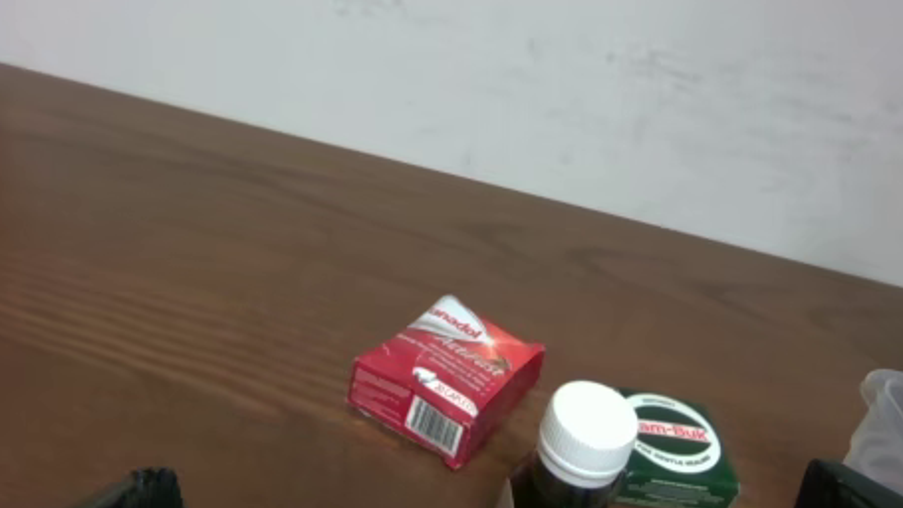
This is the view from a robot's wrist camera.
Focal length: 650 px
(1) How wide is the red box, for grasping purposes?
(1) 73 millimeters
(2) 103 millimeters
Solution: 1
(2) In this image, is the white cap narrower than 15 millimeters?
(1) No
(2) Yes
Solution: 1
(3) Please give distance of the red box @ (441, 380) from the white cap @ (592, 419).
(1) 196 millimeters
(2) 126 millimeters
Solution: 2
